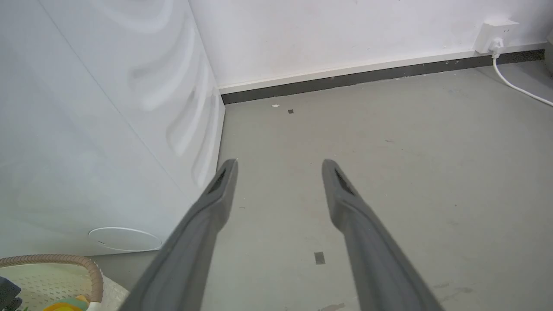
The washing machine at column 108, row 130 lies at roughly 8.4 inches from the camera.
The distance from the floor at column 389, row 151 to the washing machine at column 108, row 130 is 22.0 inches.
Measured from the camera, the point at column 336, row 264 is 15.0 inches away.
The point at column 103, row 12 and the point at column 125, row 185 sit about 7.8 inches from each other.
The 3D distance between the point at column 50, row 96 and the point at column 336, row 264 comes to 17.2 inches.
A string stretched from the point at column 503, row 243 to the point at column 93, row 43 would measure 26.4 inches.
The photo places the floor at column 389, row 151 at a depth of 21.0 inches.
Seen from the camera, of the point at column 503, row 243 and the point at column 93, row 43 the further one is the point at column 503, row 243.
